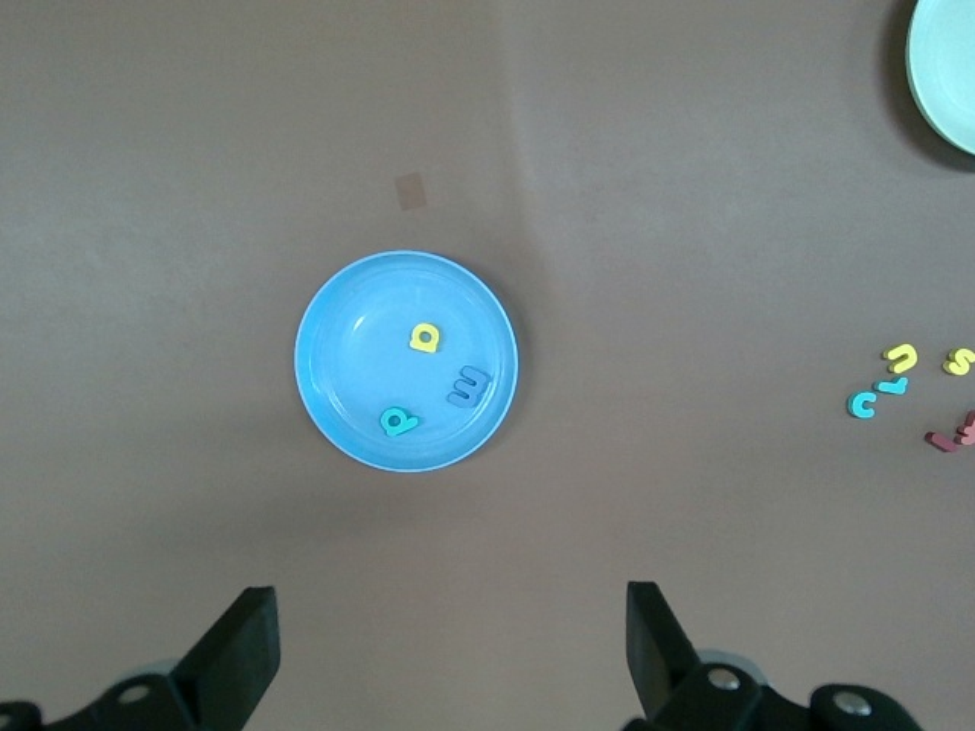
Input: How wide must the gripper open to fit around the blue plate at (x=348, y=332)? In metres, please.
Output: 0.199 m or so.
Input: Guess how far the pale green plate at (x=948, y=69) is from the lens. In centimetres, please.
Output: Depth: 49.6 cm.
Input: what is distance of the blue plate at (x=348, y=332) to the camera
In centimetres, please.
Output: About 53.6 cm from the camera.
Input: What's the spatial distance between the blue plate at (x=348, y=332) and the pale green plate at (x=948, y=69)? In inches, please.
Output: That's roughly 22.1 in.
